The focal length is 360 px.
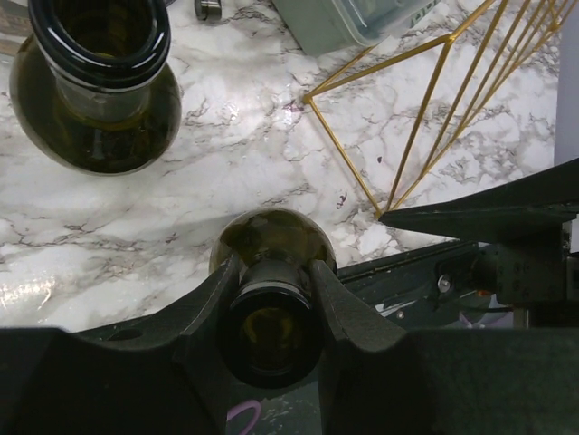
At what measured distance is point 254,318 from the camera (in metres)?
0.104

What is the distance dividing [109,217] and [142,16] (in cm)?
30.1

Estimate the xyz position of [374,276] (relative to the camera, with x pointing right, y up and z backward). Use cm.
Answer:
(11.8, -7.9, -51.2)

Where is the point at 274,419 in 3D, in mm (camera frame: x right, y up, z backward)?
(-23, -255, -457)

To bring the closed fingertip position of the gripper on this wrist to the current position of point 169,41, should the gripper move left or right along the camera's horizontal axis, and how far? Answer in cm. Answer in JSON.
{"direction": "left", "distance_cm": 2.3}

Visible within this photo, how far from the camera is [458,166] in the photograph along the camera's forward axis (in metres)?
0.566

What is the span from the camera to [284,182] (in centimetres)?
42.4

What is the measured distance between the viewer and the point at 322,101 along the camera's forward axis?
436 millimetres

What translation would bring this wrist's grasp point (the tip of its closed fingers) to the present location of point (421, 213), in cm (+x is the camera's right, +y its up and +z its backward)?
(7.9, 2.4, -4.9)

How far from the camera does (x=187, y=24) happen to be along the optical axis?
351mm

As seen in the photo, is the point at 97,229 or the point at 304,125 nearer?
the point at 97,229

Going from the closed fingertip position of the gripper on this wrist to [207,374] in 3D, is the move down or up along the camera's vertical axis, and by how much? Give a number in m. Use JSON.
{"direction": "down", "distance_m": 0.020}

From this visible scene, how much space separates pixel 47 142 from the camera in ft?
0.516

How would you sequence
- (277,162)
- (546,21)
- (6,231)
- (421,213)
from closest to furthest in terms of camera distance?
1. (421,213)
2. (6,231)
3. (277,162)
4. (546,21)

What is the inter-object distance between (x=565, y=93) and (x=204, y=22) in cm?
69.8

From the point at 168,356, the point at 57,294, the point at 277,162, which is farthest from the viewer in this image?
the point at 277,162

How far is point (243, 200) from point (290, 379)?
31.4 centimetres

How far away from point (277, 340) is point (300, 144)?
34.8cm

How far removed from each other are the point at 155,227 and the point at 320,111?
9.34 inches

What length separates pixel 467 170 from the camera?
578 mm

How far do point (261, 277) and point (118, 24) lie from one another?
8.0 centimetres

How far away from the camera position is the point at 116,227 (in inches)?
13.55

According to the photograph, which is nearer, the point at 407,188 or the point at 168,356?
the point at 168,356

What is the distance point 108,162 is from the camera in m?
0.168

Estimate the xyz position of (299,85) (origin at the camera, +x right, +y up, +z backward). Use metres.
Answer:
(0.009, 0.161, -0.417)

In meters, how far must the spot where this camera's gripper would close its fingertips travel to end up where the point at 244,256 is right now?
0.029
